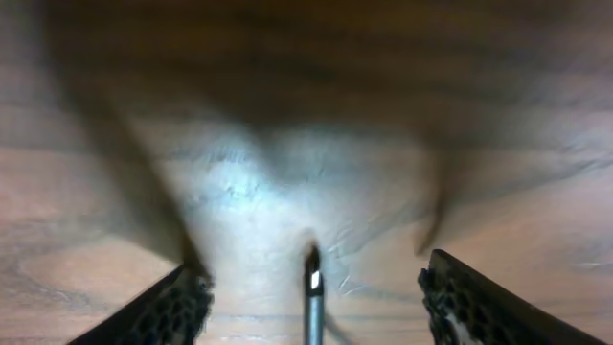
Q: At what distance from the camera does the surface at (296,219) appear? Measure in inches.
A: 3.5 in
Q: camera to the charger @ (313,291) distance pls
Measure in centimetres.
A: 10.8 cm
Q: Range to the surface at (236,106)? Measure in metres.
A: 0.067 m
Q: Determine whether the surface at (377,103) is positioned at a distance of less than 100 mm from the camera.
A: yes
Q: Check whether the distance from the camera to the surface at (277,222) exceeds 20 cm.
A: no
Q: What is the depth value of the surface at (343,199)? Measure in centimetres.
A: 8.7 cm
